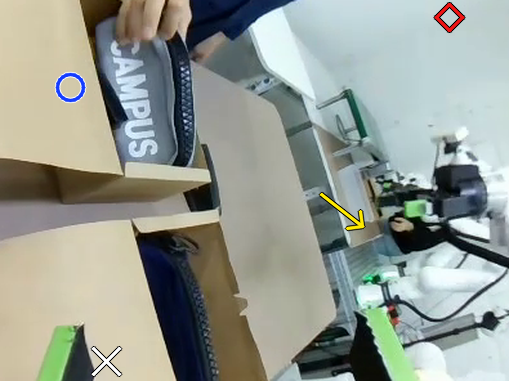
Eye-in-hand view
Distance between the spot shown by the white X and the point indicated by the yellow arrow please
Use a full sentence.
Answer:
distance from the spot shown by the white X to the point indicated by the yellow arrow is roughly 246.2 cm
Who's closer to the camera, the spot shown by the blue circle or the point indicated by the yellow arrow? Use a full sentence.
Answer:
For the spot shown by the blue circle versus the point indicated by the yellow arrow, closer to the camera is the spot shown by the blue circle.
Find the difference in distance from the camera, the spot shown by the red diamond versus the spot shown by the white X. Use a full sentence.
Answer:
Relative to the spot shown by the white X, the spot shown by the red diamond is further back by 270.6 cm.
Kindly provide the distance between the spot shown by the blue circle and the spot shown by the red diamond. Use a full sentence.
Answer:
A straight line from the spot shown by the blue circle to the spot shown by the red diamond would be 330.6 cm long.
